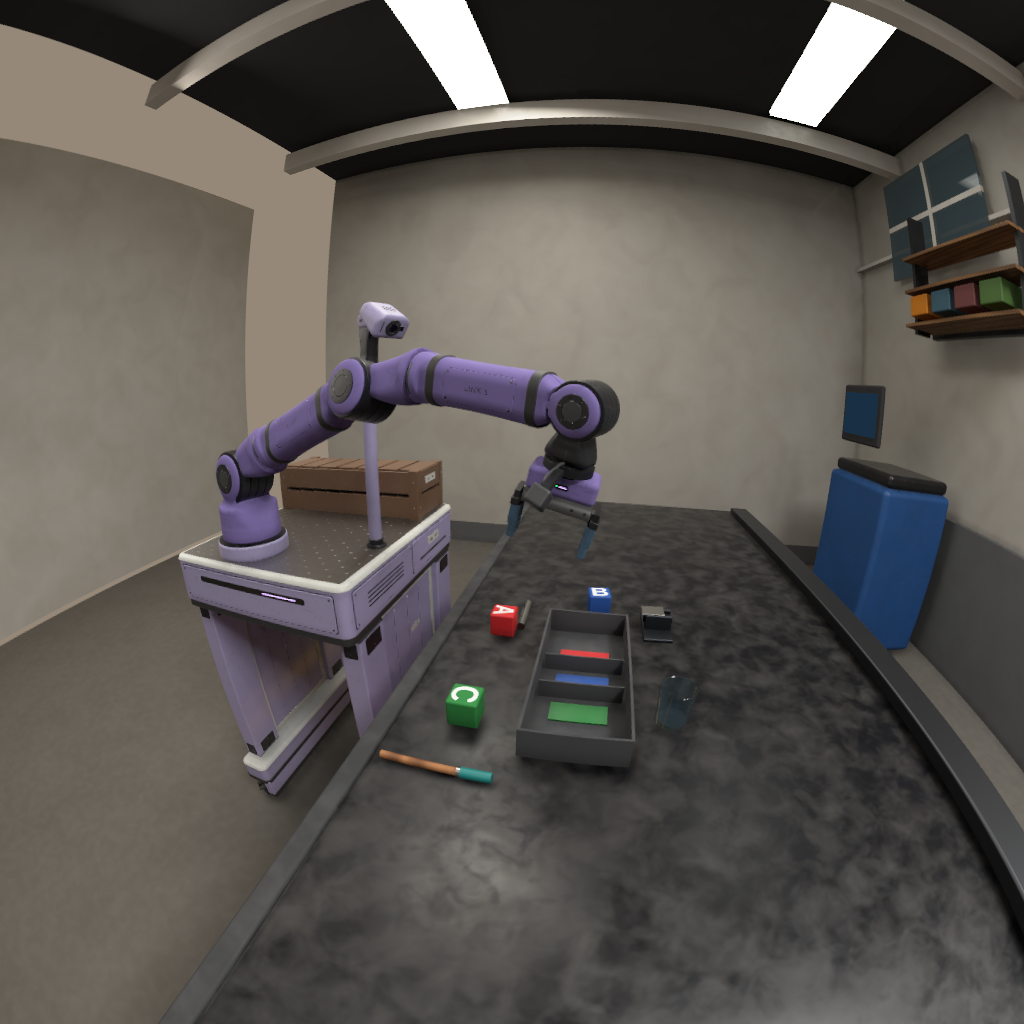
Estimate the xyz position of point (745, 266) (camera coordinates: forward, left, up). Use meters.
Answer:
(2.851, -1.876, 1.972)

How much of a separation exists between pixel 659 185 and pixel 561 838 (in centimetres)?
402.6

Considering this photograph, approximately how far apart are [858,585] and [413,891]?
2.660 meters

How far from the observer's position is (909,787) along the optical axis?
35.1cm

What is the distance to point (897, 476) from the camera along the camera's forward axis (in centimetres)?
175.5

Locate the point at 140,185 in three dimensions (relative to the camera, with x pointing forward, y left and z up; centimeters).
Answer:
(209.6, 319.1, 280.5)

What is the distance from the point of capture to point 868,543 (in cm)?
191.8

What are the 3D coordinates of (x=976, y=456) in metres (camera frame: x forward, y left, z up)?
(1.551, -2.699, 0.322)

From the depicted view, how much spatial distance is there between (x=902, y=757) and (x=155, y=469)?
4.671 m

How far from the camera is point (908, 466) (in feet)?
7.465

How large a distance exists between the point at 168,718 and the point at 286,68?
366.9 cm

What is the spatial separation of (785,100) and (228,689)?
4.164 m

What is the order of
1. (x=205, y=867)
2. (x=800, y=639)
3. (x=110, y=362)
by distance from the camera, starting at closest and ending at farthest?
(x=800, y=639), (x=205, y=867), (x=110, y=362)

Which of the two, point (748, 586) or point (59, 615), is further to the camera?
point (59, 615)

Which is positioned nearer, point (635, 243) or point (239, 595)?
point (239, 595)

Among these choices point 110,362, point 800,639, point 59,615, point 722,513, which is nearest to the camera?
point 800,639

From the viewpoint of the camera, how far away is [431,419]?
12.200ft

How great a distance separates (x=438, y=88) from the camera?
199.5 cm

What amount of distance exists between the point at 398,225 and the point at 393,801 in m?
4.154

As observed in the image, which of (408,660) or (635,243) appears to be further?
(635,243)

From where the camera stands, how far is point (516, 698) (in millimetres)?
646

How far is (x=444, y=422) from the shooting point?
12.149 ft

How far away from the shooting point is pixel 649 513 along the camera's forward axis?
5.495 ft
